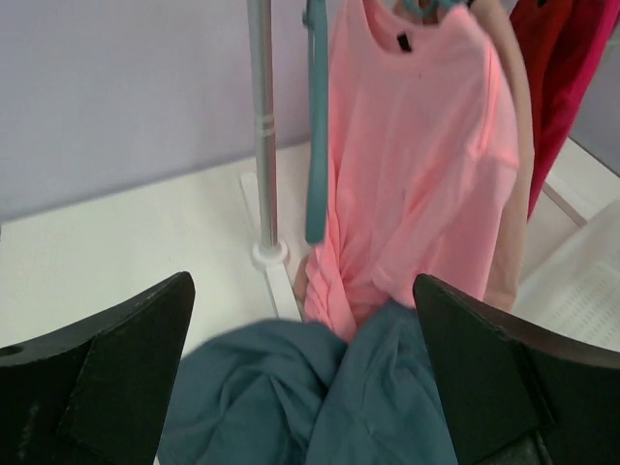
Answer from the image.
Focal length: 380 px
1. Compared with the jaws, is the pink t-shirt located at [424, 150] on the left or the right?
right
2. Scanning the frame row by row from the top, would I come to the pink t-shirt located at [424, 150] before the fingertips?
yes
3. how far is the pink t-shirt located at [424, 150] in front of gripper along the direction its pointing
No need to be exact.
205 millimetres
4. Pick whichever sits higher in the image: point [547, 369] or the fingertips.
the fingertips
